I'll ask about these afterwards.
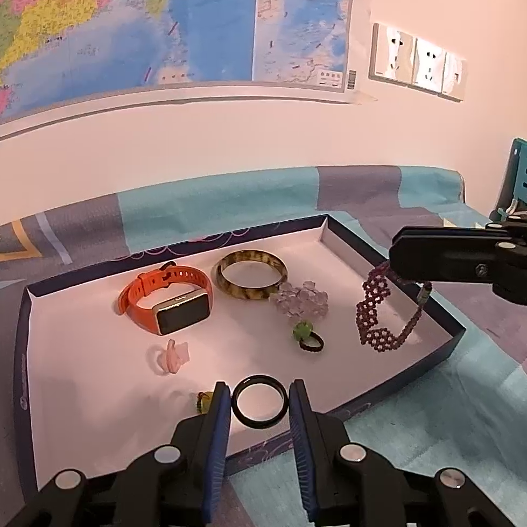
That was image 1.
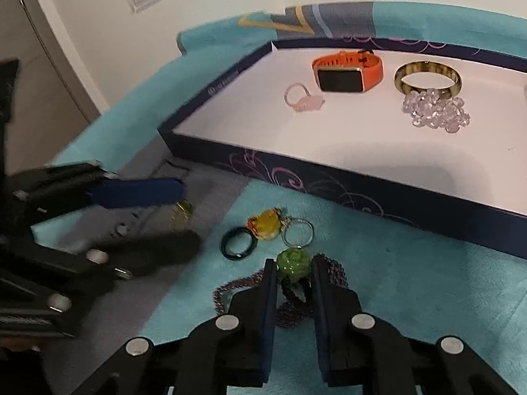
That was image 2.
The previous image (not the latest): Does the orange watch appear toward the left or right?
left
